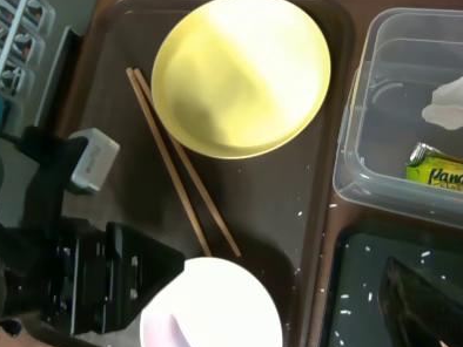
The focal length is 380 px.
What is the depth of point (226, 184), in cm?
38.6
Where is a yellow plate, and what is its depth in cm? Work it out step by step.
Pixel: (241, 74)
Edges: (153, 76), (329, 76)
Span in pixels = 329 - 153 = 176 px
Actual span ≈ 18.4 cm
Distance from the camera = focal length * actual span / span in pixels = 380 * 18.4 / 176 = 39.7 cm
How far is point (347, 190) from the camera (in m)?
0.347
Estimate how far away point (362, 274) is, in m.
0.327
